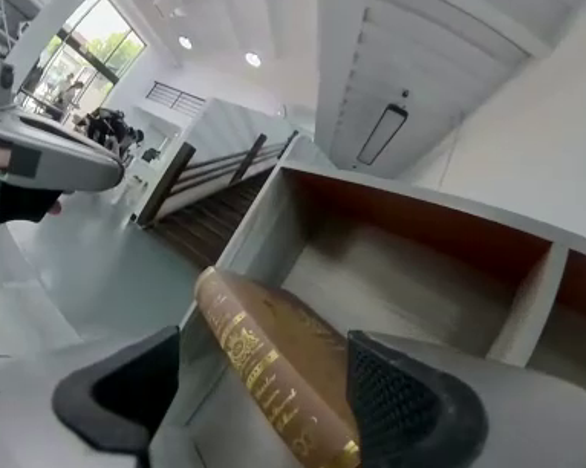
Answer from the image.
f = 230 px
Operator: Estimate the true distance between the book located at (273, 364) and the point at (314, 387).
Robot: about 0.03m
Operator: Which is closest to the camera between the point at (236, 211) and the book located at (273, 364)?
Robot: the book located at (273, 364)
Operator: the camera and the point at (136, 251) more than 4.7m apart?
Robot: no
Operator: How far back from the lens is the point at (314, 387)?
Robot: about 0.14m
